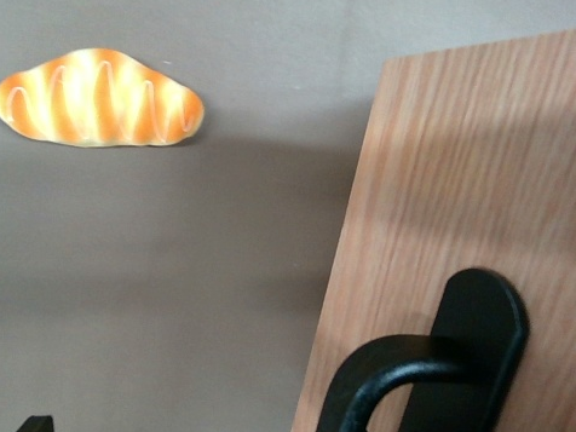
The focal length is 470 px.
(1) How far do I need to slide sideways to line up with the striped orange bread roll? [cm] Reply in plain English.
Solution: Seen from the wrist camera, the striped orange bread roll is offset from the fingertips by 6.6 cm to the left.
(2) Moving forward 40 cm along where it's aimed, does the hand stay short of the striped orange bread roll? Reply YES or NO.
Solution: NO.
